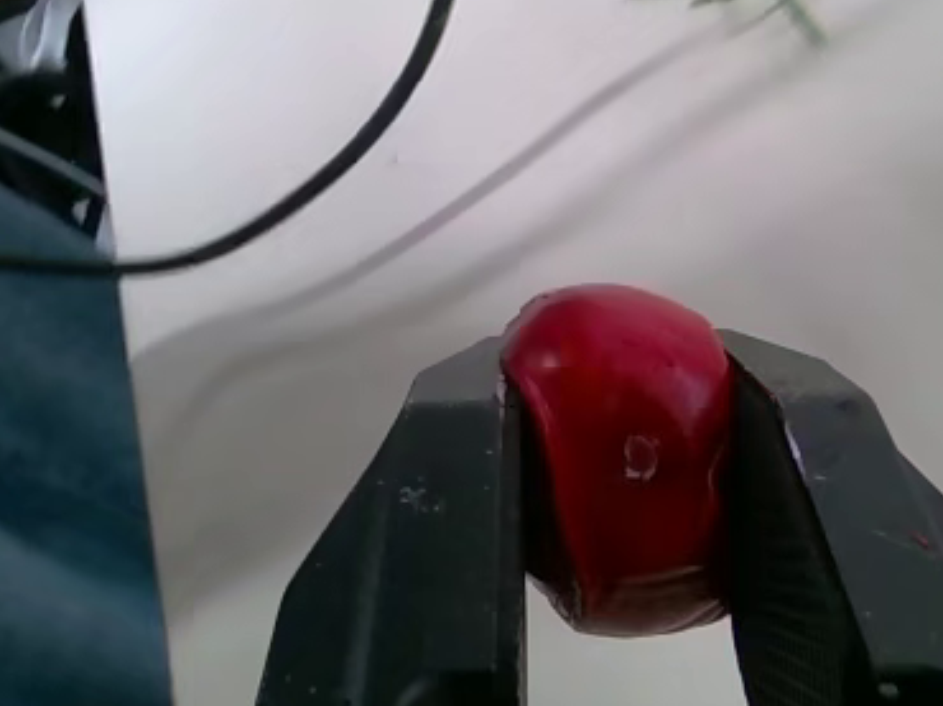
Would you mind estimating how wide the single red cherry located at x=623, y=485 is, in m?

The single red cherry located at x=623, y=485: about 0.015 m.

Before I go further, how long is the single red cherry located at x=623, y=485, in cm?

About 2.9 cm, I think.

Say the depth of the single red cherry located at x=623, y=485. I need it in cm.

Somewhere near 7.7 cm.

